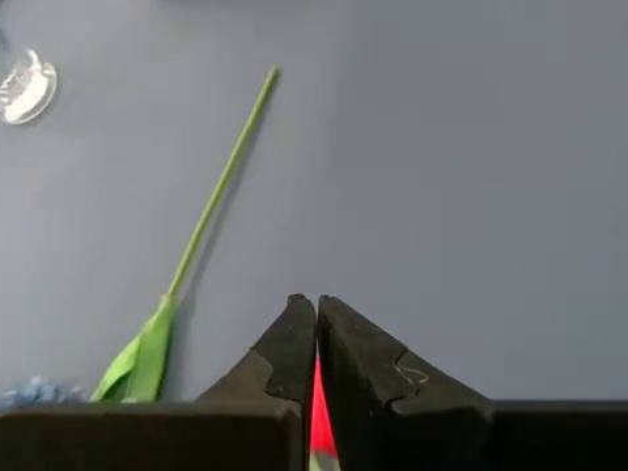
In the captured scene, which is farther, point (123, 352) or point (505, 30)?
point (505, 30)

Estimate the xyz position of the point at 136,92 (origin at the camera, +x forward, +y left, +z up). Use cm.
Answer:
(32.5, 14.1, 11.4)

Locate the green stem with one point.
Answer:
(215, 196)

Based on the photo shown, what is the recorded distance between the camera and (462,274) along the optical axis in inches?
9.00

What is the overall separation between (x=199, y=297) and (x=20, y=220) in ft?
0.57

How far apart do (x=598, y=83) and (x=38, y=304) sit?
376 millimetres

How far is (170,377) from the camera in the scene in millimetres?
242

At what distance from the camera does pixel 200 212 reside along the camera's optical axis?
0.28 m

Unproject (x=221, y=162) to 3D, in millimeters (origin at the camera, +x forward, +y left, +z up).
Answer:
(284, 63, 49)

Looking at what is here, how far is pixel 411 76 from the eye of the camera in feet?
0.90

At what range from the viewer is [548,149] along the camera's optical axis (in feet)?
0.79

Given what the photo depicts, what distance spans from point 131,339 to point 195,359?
47 mm

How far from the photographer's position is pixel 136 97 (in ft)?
1.06

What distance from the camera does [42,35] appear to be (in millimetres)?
376

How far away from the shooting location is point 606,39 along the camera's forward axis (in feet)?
0.84

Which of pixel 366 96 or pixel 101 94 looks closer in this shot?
pixel 366 96

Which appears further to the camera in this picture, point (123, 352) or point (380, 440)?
point (123, 352)

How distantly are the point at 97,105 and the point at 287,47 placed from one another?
0.529ft
